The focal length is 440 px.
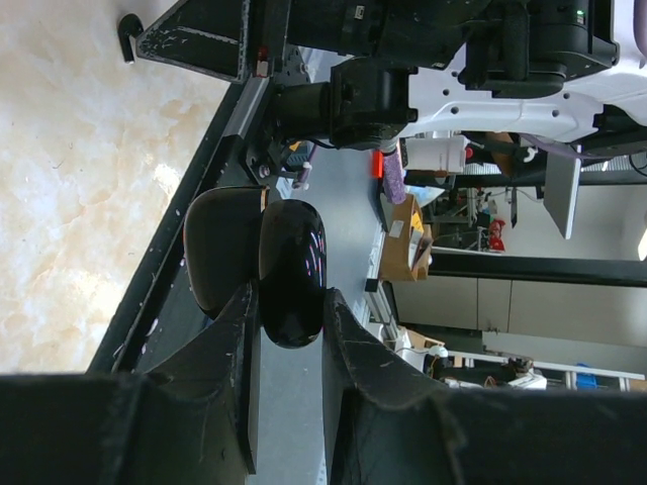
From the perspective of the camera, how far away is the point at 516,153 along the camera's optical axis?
1.381 m

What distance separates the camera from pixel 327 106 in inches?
18.07

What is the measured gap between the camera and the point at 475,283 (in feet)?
15.173

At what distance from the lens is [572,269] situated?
4.244 meters

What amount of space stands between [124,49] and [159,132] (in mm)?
63

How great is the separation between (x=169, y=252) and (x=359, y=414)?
314 millimetres

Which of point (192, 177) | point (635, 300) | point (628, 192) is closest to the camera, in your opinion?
point (192, 177)

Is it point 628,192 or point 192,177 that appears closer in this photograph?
point 192,177

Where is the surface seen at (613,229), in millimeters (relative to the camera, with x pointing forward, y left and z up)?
(4527, -2860, 126)

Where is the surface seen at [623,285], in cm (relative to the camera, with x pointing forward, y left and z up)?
(414.7, -270.9, -39.0)

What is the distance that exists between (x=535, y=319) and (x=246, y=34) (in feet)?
15.987

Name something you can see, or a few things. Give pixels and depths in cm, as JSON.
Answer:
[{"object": "open case", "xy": [291, 258], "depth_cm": 12.9}]

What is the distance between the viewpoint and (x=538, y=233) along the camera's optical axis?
4884 millimetres

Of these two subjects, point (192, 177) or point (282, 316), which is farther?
point (192, 177)

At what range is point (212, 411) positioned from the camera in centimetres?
6.3

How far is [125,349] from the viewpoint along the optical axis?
12.06 inches

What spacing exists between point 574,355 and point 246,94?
487.1 centimetres

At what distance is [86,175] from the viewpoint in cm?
26.7
